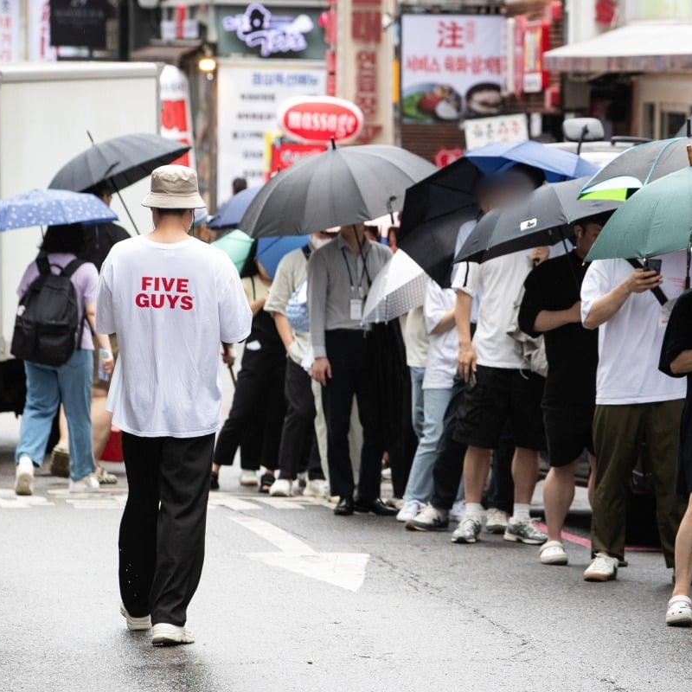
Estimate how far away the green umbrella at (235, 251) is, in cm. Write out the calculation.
Edges: (213, 241), (242, 269)
Actual size: about 29.3 cm
Apparent size = sqrt((242 - 213)^2 + (269 - 241)^2) = 40 px
Focal length: about 3450 px
Depth = focal length * actual size / apparent size = 3450 * 29.3 / 40 = 2527.1 cm
